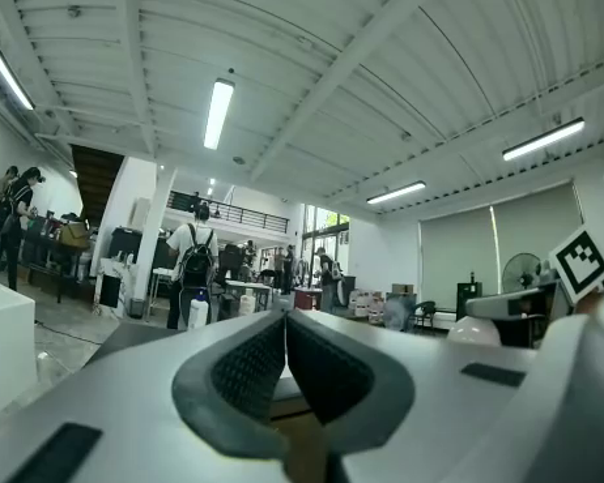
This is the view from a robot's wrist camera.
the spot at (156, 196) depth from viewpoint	10 ft
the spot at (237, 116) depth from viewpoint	8 ft
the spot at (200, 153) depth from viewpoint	11 ft
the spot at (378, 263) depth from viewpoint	20 ft
